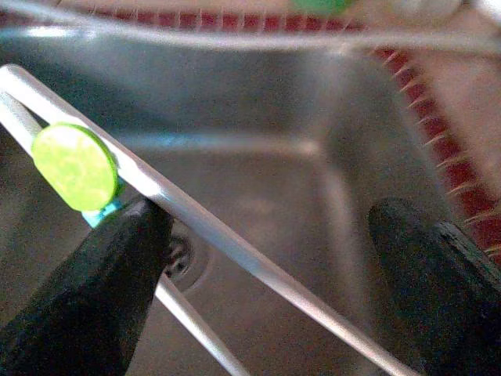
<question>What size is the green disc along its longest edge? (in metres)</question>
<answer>0.027 m</answer>
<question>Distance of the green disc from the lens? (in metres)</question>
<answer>0.081 m</answer>
